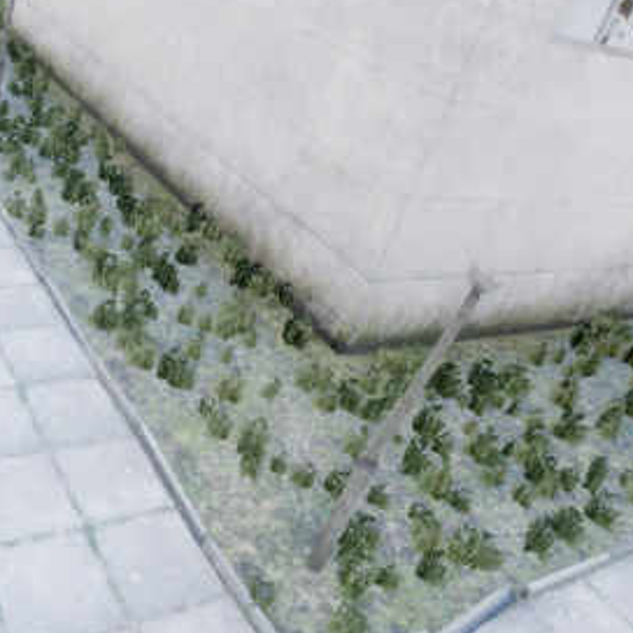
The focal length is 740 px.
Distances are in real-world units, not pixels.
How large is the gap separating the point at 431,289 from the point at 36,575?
7.21m

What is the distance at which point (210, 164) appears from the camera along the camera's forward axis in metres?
13.2

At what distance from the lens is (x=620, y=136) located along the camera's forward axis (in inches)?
491

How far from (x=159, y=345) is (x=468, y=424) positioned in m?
4.30

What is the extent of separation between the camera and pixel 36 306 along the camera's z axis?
947 cm

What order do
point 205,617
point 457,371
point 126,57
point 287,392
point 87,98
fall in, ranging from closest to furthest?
point 205,617
point 287,392
point 457,371
point 126,57
point 87,98

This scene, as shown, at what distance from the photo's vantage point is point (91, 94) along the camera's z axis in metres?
16.4

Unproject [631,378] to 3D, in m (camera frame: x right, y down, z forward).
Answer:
(5.01, 0.85, 14.00)

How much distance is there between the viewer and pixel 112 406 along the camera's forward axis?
8.48 m

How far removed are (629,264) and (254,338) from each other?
27.0 feet

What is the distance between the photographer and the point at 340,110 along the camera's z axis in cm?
1079

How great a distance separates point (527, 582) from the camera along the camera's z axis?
8849mm

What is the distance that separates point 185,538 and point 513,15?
710cm

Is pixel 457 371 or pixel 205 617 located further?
pixel 457 371

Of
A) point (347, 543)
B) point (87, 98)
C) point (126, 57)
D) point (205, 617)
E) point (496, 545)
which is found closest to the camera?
point (205, 617)

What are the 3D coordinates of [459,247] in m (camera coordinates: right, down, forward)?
(2.00, -1.09, 11.55)

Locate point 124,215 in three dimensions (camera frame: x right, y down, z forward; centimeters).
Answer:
(-336, -177, 1256)

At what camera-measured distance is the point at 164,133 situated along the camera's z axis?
561 inches

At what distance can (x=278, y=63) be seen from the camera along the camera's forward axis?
1166 centimetres

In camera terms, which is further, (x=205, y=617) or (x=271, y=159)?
(x=271, y=159)

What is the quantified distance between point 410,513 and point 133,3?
11.6 m

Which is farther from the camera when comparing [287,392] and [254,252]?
[254,252]

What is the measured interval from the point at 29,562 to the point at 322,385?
4774 mm
